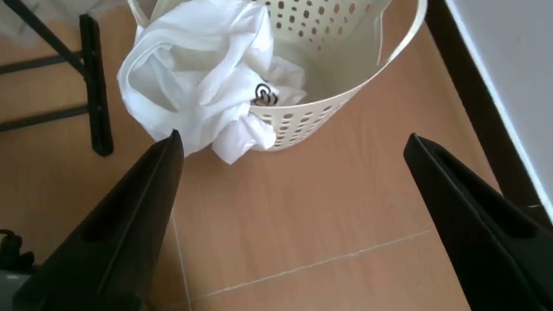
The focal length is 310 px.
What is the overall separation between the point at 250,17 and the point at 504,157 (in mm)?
713

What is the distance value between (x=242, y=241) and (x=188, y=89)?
391 millimetres

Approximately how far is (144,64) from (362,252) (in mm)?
590

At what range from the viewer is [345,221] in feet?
2.360

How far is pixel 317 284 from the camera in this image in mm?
670

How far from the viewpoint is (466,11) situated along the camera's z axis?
79.0 cm

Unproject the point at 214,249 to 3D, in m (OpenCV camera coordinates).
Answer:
(-0.139, 0.214, 0.682)

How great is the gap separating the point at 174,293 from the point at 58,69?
0.655m

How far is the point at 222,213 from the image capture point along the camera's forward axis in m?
0.708

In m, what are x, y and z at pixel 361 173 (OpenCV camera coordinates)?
(0.214, 0.046, 0.759)

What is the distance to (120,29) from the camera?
0.844 metres

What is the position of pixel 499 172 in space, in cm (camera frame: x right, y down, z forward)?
(57.3, 4.4, 77.7)

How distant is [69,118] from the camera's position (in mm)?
758

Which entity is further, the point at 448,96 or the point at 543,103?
the point at 448,96

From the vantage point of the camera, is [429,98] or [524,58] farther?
[429,98]

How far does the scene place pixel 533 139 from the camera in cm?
70.1

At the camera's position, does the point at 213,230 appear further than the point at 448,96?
No

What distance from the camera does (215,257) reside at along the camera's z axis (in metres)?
0.677

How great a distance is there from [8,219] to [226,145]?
57.9 centimetres

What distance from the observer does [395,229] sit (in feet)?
2.363

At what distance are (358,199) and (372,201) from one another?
35 millimetres
